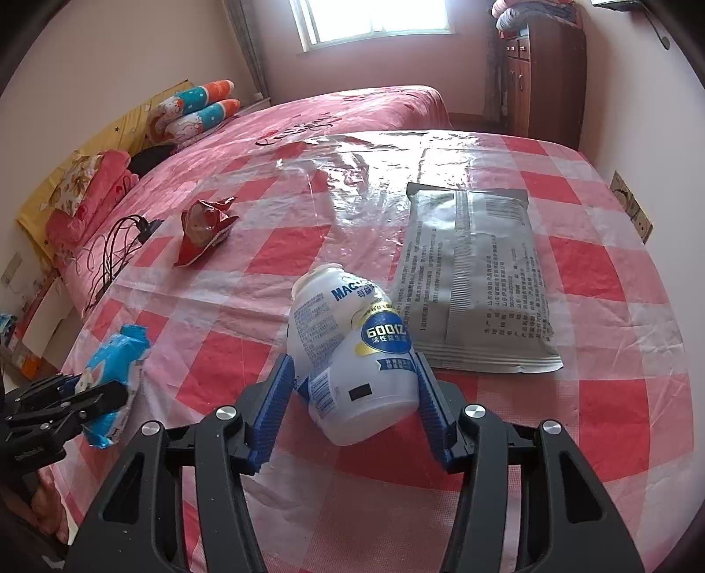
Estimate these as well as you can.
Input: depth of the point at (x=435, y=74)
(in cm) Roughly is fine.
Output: approx. 170 cm
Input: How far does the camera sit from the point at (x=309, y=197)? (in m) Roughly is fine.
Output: approx. 0.26 m
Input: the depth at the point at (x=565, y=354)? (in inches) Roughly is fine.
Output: approx. 4 in
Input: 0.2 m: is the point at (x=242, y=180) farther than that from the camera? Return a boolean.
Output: true
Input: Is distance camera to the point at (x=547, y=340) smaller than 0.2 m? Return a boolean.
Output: true
